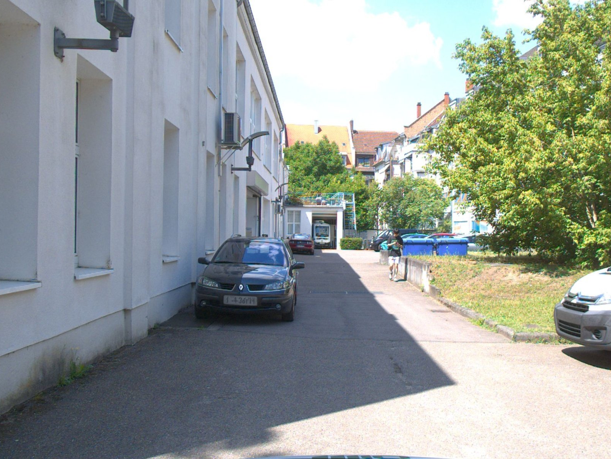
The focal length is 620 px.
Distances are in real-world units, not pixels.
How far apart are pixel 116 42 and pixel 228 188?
11451 mm

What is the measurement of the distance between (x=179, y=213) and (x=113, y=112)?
3927 millimetres

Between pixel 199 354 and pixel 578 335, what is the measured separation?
16.2 ft

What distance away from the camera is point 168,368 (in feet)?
23.4

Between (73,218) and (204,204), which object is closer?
(73,218)

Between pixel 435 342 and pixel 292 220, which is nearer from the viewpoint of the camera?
pixel 435 342

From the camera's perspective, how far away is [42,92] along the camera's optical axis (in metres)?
5.74

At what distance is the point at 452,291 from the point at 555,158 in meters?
4.17

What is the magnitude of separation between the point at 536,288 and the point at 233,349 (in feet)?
28.7

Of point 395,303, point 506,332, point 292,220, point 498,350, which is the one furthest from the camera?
point 292,220

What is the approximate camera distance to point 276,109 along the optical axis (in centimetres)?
3627

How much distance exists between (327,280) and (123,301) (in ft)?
44.0

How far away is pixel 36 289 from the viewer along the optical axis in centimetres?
549

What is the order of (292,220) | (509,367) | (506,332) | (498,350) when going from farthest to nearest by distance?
(292,220) > (506,332) > (498,350) > (509,367)

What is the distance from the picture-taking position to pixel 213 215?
15.4m

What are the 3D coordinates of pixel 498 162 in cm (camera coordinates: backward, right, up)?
(-1753, 554, 184)

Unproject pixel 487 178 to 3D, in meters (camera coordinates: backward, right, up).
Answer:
(-17.11, 5.09, 1.37)

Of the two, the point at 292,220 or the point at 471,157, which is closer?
the point at 471,157

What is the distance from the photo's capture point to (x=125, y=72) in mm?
8177

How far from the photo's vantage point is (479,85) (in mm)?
19187

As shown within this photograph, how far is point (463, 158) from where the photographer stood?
61.9 feet

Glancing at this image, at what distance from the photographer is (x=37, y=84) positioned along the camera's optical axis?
569 centimetres

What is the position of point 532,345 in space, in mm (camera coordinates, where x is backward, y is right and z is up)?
(-9199, 3425, -1663)
